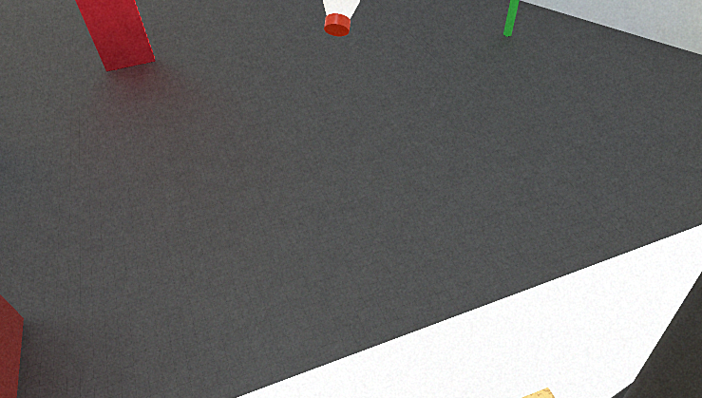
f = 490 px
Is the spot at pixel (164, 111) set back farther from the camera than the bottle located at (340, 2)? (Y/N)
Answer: Y
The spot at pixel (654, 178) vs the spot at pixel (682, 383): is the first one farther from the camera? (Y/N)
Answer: Y
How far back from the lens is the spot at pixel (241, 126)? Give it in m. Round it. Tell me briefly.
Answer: The spot at pixel (241, 126) sits about 2.4 m away.
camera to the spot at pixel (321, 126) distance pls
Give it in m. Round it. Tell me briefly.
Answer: Depth: 2.4 m.
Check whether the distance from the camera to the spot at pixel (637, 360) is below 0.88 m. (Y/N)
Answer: Y
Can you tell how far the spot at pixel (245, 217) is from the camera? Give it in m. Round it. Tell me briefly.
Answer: It's about 2.0 m away.
